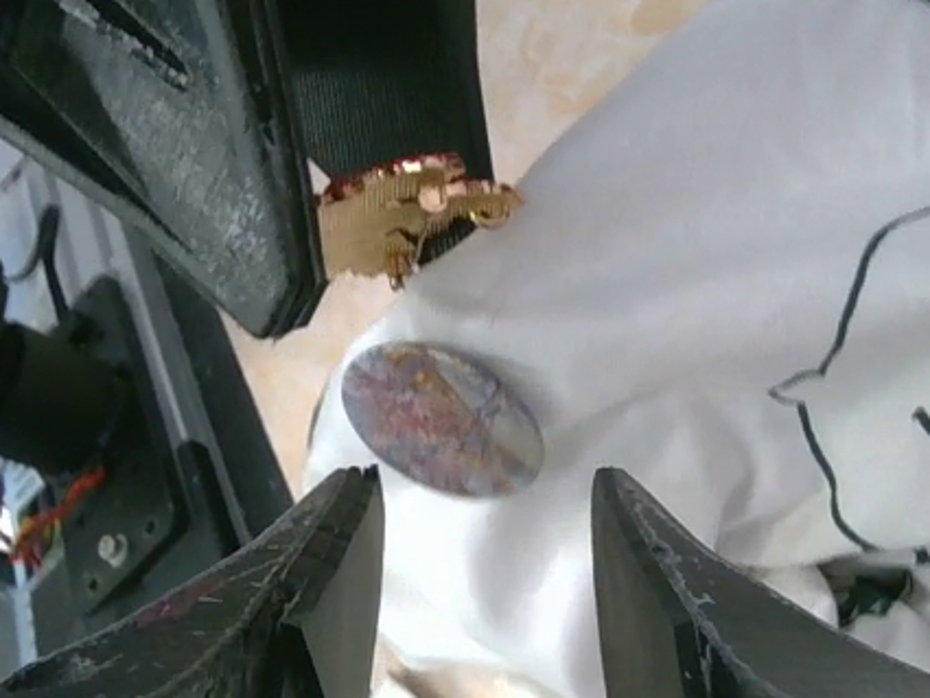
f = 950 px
Q: How wide must the gripper open to fit around the shiny round badge at pixel (438, 416)?
[a] 1.0 inches
[b] 0.2 inches
[c] 0.1 inches
[d] 0.5 inches
A: a
Q: In the real world, how long is the shiny round badge at pixel (438, 416)?
[a] 6.8 inches
[b] 13.8 inches
[c] 1.6 inches
[d] 3.3 inches
A: c
Q: Tell me how far it is between the garment at pixel (766, 309) and the shiny round badge at pixel (438, 416).
[a] 1.4 inches
[b] 2.8 inches
[c] 3.9 inches
[d] 1.9 inches
A: b
Q: What's the distance to the shiny round badge at pixel (438, 416) from the camera position?
[a] 4.0 inches
[b] 7.0 inches
A: b
